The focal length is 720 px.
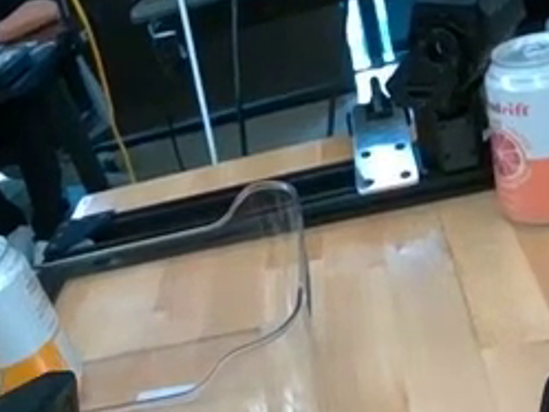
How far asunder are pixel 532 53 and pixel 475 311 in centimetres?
17.3

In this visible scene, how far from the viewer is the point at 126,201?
0.769 meters

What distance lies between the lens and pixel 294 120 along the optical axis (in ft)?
10.064

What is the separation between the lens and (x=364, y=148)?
66.8 cm

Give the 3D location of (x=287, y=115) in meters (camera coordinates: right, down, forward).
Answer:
(0.049, -0.379, 3.136)

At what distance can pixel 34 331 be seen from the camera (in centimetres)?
44.0

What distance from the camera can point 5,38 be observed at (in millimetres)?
2386

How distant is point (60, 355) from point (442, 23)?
35.5 centimetres

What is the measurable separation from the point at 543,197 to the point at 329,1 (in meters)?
0.486

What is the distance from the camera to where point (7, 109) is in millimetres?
2214

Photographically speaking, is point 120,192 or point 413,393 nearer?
point 413,393

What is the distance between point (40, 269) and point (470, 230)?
38.0 cm

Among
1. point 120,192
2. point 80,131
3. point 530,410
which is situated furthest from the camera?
point 80,131

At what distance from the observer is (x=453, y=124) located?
0.580m

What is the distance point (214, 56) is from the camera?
97.0 cm

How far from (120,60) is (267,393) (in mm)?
2743

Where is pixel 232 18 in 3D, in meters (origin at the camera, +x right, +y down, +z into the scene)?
(-0.055, -0.231, 0.921)

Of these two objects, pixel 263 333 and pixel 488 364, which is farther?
pixel 263 333

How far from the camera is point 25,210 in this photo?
2.582 meters

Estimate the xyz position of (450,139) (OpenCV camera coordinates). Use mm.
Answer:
(138, -51, 586)

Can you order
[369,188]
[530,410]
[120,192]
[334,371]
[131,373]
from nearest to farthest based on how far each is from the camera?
[530,410] < [334,371] < [131,373] < [369,188] < [120,192]

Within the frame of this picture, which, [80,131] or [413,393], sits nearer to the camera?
[413,393]

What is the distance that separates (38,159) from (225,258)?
1833mm
